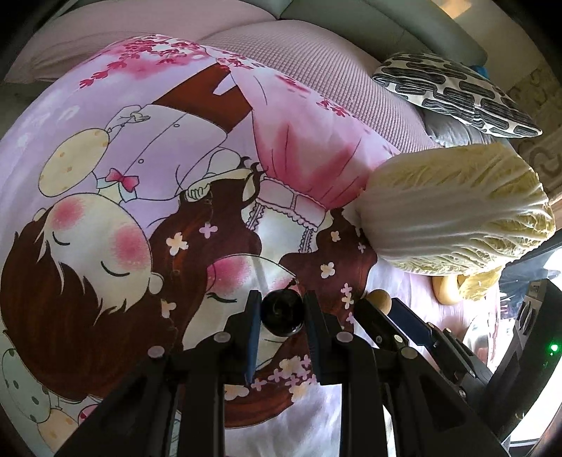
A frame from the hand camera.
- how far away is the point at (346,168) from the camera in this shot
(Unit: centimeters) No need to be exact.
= 21
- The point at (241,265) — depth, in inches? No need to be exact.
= 5
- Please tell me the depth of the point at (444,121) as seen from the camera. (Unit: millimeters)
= 330
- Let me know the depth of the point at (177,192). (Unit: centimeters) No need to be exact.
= 13
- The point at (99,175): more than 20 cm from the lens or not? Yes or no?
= No.
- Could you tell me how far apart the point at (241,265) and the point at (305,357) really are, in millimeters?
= 81
